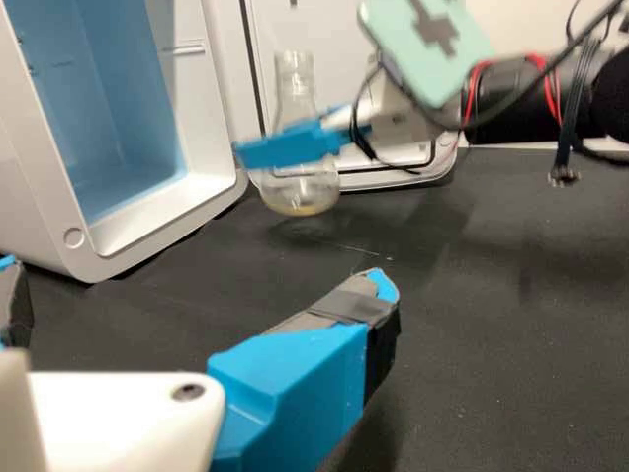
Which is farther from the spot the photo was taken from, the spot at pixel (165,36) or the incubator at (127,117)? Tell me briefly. the incubator at (127,117)
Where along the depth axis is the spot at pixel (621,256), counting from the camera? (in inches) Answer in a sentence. The depth is 15.0 inches.
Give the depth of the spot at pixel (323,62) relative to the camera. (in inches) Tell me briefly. About 19.9 inches from the camera.
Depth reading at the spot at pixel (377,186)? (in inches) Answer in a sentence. Its depth is about 22.0 inches.
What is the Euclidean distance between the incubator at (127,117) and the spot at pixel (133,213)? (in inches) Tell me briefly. roughly 6.9 inches
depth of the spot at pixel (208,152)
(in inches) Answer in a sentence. I'd estimate 22.4 inches.
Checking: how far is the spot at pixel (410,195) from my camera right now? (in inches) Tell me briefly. 21.4 inches or so.
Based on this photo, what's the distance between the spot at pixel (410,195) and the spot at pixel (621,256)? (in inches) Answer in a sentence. The distance is about 8.9 inches.
